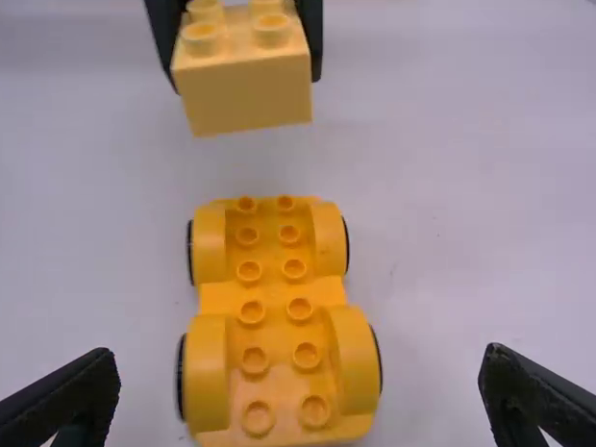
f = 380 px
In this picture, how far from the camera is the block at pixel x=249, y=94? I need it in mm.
Estimated at 92 mm.
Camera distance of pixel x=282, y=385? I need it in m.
Around 0.111 m.
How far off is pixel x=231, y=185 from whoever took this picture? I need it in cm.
I'd estimate 19.7 cm.
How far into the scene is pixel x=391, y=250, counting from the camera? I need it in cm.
It's about 17.7 cm away.
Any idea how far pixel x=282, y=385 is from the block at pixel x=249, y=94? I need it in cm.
Approximately 8.2 cm.
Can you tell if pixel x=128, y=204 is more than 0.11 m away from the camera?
yes
